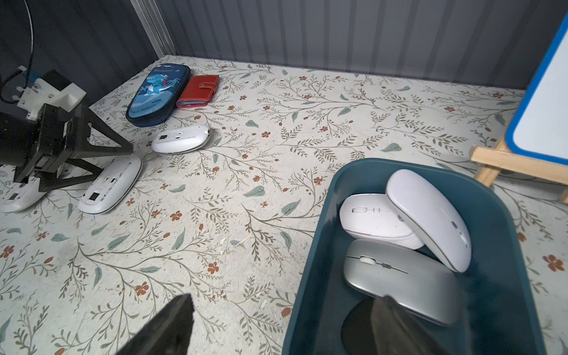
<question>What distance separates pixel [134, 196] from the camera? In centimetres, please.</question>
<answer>About 37.9 centimetres.</answer>
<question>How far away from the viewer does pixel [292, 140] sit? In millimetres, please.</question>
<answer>About 413 millimetres.</answer>
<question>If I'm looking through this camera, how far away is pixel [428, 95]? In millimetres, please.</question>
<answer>About 438 millimetres.</answer>
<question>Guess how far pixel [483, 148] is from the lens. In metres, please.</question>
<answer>About 0.229 metres.</answer>
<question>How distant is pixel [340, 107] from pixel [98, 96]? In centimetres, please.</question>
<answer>About 66.2 centimetres.</answer>
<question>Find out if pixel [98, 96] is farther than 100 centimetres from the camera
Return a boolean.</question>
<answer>False</answer>
